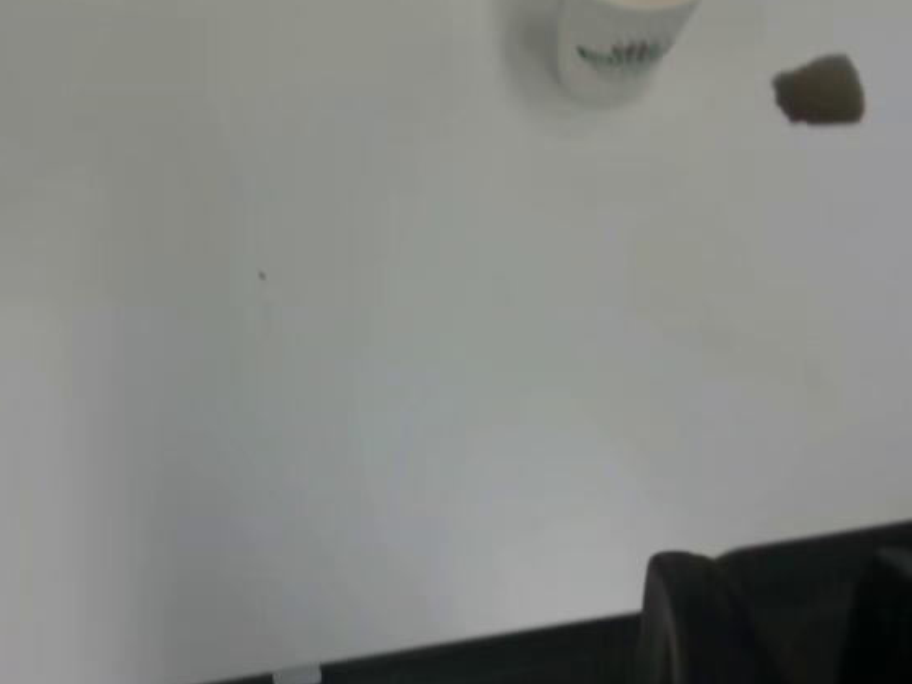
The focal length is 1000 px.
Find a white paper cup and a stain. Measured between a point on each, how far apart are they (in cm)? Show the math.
White paper cup: at (614, 33), depth: about 54.9 cm
Stain: at (819, 94), depth: about 63.2 cm
Offset in the image plane: about 14.5 cm
Depth offset = 63.2 - 54.9 = 8.3 cm
Total distance = sqrt(offset in the image plane^2 + depth offset^2) = sqrt(14.5^2 + 8.3^2) = 16.7 cm
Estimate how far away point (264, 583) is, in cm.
56.2
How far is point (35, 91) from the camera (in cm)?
64.9
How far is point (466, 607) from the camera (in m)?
0.556
